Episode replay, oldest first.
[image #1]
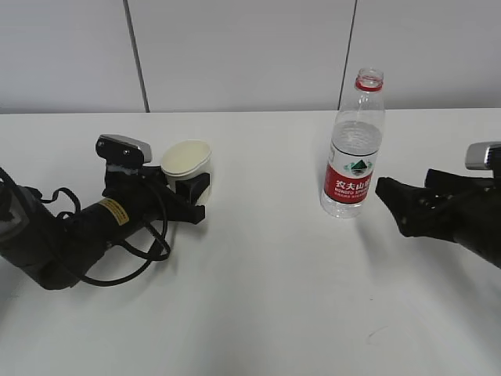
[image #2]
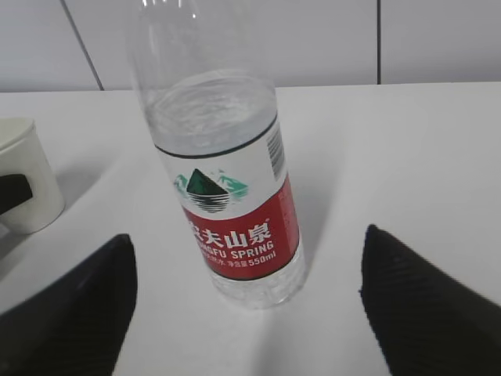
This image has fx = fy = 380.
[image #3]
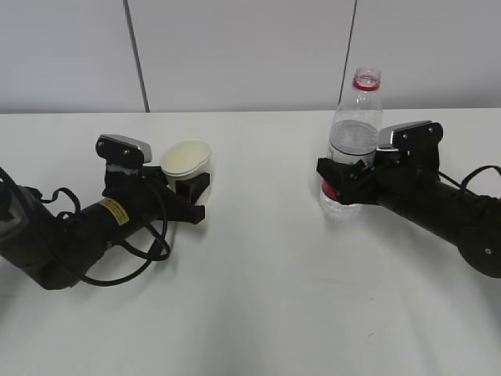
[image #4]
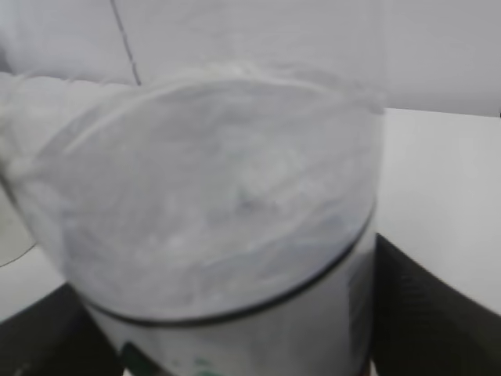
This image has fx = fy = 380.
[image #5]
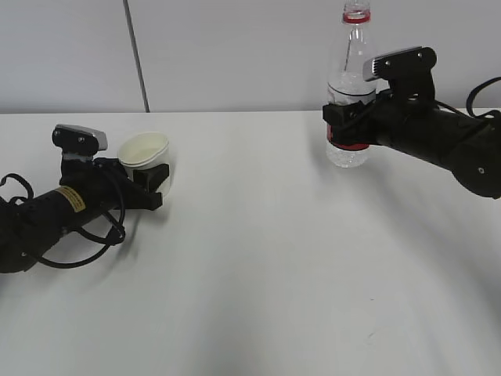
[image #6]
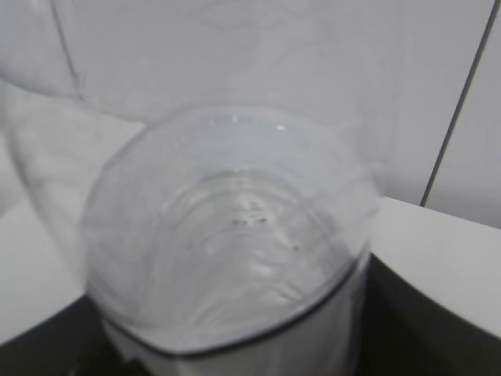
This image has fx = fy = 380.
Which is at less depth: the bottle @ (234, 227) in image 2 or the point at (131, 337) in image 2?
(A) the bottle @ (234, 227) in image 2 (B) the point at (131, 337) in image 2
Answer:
(A) the bottle @ (234, 227) in image 2
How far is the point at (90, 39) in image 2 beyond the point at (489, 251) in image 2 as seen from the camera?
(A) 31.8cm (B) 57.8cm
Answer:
(A) 31.8cm
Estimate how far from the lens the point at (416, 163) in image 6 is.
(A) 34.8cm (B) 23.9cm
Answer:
(A) 34.8cm
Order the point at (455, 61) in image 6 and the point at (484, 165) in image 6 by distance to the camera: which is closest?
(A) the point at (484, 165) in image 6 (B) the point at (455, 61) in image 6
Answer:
(B) the point at (455, 61) in image 6
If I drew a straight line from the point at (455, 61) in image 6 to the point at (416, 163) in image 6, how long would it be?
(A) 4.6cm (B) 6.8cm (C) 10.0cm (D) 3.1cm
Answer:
(C) 10.0cm
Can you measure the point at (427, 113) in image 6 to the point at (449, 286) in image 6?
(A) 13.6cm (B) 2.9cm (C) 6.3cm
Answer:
(A) 13.6cm
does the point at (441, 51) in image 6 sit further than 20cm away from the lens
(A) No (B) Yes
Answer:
(B) Yes
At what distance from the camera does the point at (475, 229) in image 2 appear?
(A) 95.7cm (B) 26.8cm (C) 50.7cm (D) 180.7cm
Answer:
(B) 26.8cm
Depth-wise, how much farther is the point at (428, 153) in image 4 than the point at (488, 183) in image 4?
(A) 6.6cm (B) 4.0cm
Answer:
(B) 4.0cm
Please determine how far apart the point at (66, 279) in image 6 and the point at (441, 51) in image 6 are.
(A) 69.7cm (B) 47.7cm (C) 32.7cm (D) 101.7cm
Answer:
(C) 32.7cm
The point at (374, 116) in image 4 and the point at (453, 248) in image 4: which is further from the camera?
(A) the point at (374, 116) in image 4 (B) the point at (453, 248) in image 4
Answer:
(A) the point at (374, 116) in image 4
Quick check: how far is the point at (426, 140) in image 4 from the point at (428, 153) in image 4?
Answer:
1.8cm.
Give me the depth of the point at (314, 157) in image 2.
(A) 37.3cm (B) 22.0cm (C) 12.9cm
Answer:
(A) 37.3cm
